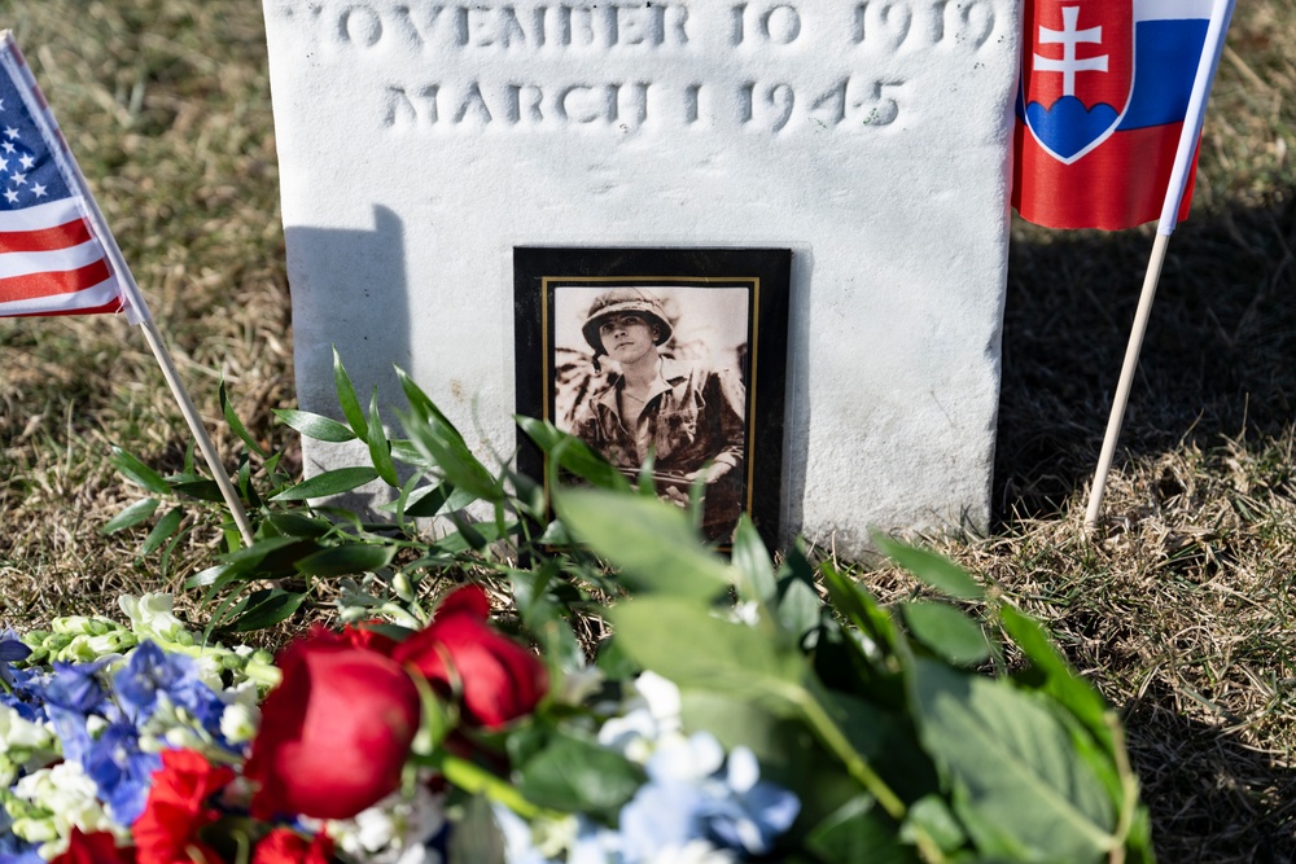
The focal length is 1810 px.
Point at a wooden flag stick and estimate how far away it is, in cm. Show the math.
Location: (160, 351)
Opposite edges: (66, 149), (253, 542)
Size in the image = sqrt((253 - 66)^2 + (542 - 149)^2) = 435 px
Real size ≈ 19.0 cm
Distance = focal length * real size / size in the image = 1810 * 19.0 / 435 = 79.1 cm
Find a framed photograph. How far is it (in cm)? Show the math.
Location: (661, 369)
Opposite edges: (513, 250), (780, 463)
Size in the image = sqrt((780 - 513)^2 + (463 - 250)^2) = 342 px
Real size ≈ 15.8 cm
Distance = focal length * real size / size in the image = 1810 * 15.8 / 342 = 83.6 cm
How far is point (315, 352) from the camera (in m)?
0.840
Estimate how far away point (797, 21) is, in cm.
77.8
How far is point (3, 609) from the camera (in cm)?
85.3
